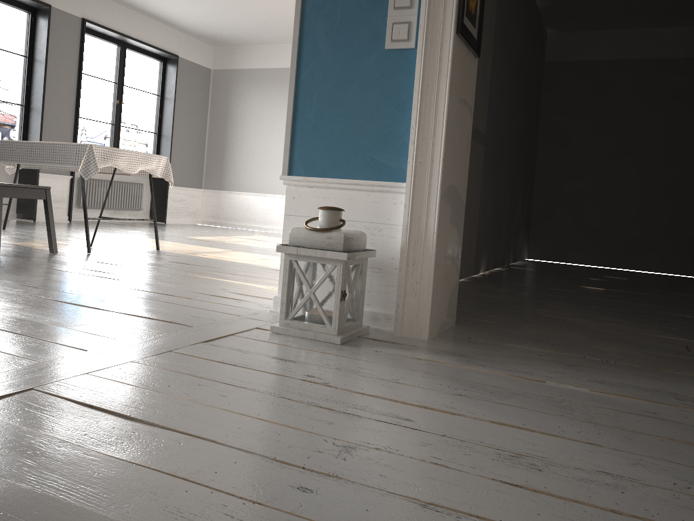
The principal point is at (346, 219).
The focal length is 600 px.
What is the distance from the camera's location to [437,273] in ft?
7.66

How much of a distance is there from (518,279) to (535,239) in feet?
10.1

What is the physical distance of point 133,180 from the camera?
9.10 metres

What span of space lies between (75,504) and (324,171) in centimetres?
176

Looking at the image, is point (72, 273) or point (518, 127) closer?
point (72, 273)

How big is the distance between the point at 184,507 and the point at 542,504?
598mm

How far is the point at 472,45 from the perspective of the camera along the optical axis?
8.08ft

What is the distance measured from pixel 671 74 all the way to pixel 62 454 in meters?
7.97

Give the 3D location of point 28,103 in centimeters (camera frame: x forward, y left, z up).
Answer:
(732, 388, 141)

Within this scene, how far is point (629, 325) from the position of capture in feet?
9.99

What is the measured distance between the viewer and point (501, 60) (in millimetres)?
5335

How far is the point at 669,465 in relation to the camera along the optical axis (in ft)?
4.10

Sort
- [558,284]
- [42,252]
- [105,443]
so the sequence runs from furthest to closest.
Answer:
[558,284], [42,252], [105,443]

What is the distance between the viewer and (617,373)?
201 cm

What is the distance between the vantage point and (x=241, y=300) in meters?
2.84

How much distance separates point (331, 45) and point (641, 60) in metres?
6.30

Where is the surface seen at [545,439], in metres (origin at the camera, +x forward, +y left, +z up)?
(1.35, -0.45, -0.49)

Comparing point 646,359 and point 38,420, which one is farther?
point 646,359

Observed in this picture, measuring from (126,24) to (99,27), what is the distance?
1.69ft

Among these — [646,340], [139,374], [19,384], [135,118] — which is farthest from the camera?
[135,118]

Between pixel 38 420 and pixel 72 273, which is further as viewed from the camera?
pixel 72 273

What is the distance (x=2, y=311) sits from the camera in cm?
220

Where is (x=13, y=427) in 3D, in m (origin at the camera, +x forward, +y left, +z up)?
(1.17, 0.65, -0.41)
